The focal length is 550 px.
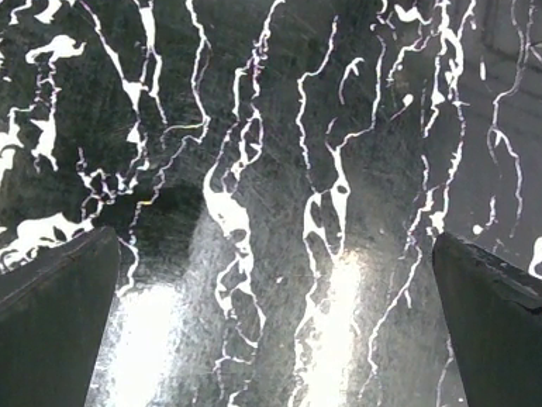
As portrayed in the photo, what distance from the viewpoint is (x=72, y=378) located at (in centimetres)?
12.0

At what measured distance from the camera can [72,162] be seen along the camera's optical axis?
23.5 cm

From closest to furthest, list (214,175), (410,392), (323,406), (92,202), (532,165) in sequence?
(92,202), (214,175), (323,406), (410,392), (532,165)

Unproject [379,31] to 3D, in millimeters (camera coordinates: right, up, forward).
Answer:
(59, 94, 293)

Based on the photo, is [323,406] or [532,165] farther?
[532,165]

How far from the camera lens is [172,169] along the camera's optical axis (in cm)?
25.2

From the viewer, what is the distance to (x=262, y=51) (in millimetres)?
267

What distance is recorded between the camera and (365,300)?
29.6 centimetres

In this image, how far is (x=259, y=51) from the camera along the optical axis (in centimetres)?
26.6

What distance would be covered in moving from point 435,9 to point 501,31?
2.05 inches

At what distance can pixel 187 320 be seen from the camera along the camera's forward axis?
25.8 centimetres

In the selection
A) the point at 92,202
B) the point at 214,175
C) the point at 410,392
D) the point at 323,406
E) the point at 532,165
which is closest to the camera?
the point at 92,202

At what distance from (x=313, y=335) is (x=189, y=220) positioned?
0.292 ft

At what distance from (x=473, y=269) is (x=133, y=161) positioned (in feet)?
0.547

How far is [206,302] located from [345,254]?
0.078 metres

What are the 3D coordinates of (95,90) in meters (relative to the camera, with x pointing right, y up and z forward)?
(-0.076, 0.049, 0.237)

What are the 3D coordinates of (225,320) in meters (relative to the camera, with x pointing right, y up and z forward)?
(-0.021, -0.055, 0.265)

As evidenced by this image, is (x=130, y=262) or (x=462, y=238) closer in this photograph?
(x=130, y=262)

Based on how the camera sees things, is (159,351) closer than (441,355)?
Yes

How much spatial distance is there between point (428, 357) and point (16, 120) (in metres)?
0.246

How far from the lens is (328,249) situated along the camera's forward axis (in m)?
0.286

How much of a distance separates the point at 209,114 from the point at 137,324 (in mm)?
101

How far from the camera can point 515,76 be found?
334mm
